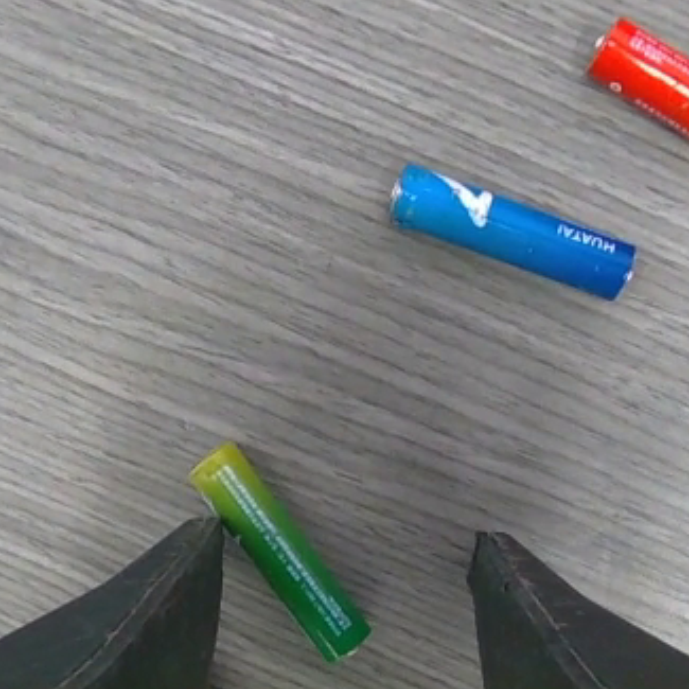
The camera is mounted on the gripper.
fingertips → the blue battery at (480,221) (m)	0.062
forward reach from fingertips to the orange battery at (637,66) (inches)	2.2
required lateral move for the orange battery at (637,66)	right
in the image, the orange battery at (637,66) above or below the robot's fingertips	above
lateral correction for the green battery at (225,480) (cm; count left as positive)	2.1
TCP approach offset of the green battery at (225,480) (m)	0.009
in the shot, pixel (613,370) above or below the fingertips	above
